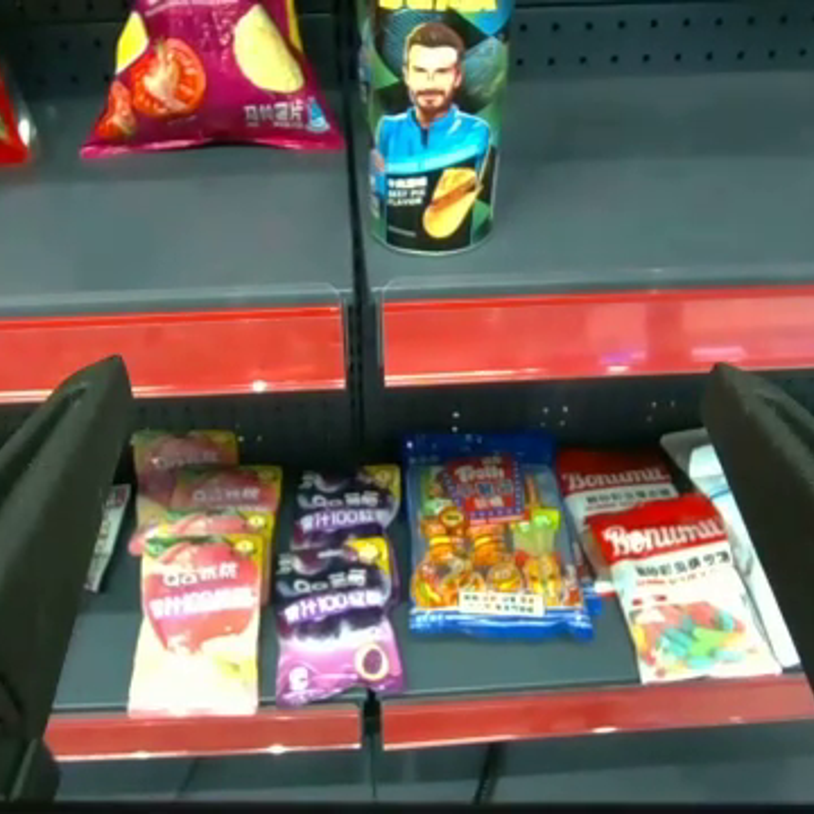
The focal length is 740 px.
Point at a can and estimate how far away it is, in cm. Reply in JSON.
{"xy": [439, 37], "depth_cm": 30.8}
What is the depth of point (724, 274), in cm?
34.7
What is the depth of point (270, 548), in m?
0.718
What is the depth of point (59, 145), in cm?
49.4
